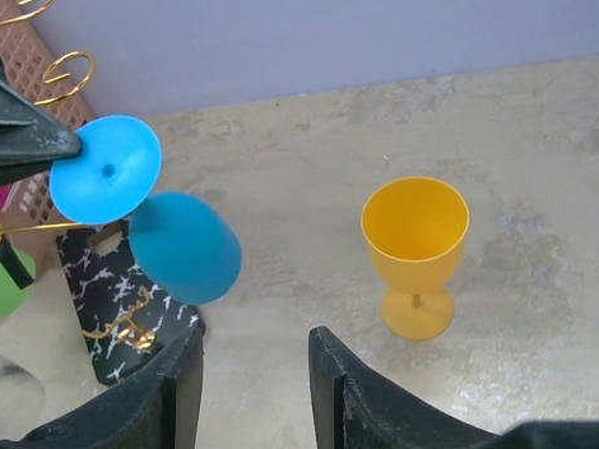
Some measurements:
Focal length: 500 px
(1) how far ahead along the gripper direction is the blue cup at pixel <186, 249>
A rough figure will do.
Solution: 17 centimeters
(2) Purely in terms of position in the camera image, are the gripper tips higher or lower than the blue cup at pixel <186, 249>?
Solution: Lower
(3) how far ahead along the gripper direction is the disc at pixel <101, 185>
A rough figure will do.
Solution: 16 centimeters
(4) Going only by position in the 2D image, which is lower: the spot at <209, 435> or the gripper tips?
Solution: The spot at <209, 435>
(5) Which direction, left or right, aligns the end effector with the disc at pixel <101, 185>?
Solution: Left
